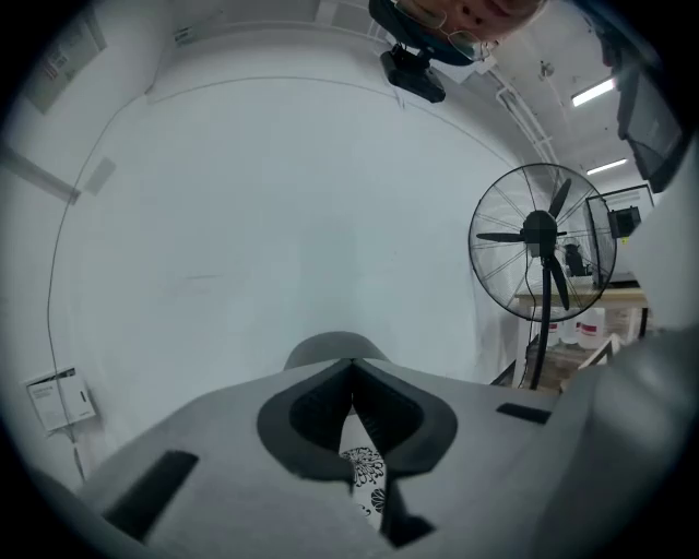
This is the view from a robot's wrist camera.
<question>camera to the surface at (x=438, y=364) distance pls
[centimetres] Just the number.</question>
<answer>75.4</answer>
<question>camera to the surface at (x=395, y=217) distance pls
[centimetres] Just the number.</question>
<answer>72.0</answer>
<question>camera to the surface at (x=353, y=306) distance pls
[centimetres] Just the number.</question>
<answer>62.7</answer>
<question>camera to the surface at (x=317, y=293) distance pls
[centimetres] Just the number.</question>
<answer>58.7</answer>
<question>camera to the surface at (x=437, y=248) distance pls
[centimetres] Just the number.</question>
<answer>79.3</answer>
<question>camera to the surface at (x=252, y=253) distance pls
[centimetres] Just the number.</question>
<answer>52.4</answer>
